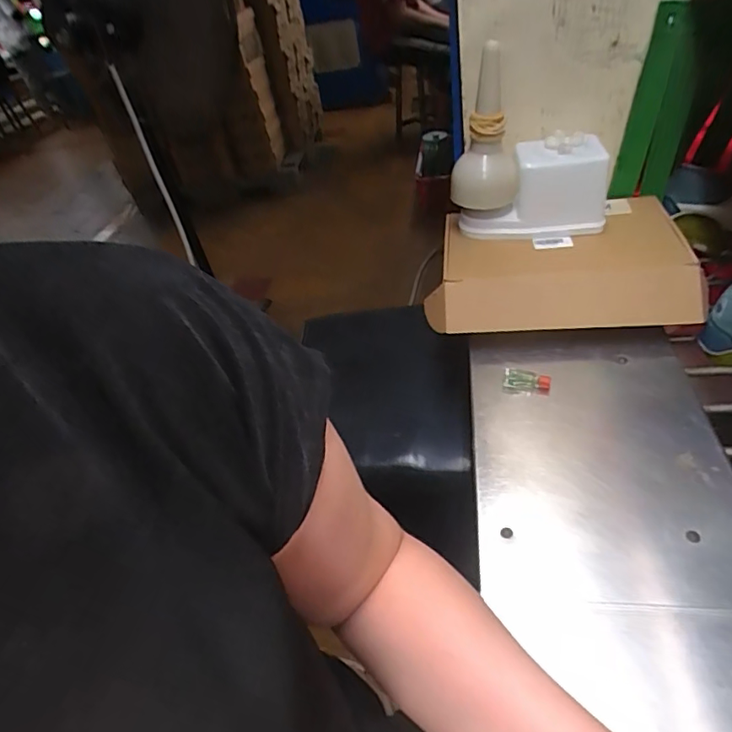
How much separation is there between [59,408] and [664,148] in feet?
3.173

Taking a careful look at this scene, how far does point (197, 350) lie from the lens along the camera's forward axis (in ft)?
0.617

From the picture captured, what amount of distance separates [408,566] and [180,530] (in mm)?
206

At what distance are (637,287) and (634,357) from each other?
3.36 inches

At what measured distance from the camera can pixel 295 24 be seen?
2146mm

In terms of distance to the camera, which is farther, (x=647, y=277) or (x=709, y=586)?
(x=647, y=277)

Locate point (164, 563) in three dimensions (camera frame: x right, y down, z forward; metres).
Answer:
(-0.064, 0.063, 0.166)

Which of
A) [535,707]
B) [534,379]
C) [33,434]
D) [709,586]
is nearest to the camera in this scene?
[33,434]

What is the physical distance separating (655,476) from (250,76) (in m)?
2.303

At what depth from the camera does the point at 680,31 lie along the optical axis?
675mm

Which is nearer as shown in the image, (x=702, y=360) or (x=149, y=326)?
(x=149, y=326)

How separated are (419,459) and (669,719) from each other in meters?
0.420

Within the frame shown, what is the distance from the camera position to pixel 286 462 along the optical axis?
0.735 feet

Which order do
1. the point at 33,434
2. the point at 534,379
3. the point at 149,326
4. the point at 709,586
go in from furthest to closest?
the point at 534,379 → the point at 709,586 → the point at 149,326 → the point at 33,434

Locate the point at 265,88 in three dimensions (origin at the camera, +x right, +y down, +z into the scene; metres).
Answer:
(-0.442, -1.214, 2.284)

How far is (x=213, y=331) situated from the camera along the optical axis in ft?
0.648

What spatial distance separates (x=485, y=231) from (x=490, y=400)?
0.262m

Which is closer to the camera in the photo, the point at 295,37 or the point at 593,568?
the point at 593,568

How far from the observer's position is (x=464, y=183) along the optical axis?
0.711 meters

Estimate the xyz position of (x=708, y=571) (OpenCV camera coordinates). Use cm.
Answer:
(27.9, 16.7, 42.4)

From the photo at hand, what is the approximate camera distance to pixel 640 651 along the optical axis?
0.388 m

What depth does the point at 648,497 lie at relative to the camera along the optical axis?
0.479 m

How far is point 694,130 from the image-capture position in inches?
32.35
